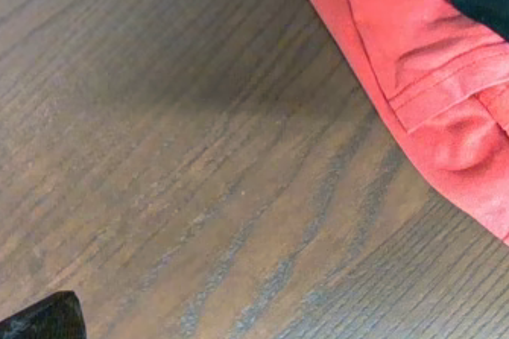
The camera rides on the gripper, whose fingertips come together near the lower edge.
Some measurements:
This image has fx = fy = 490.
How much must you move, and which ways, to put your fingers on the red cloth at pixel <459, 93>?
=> Right by 6 cm, up by 1 cm and forward by 13 cm
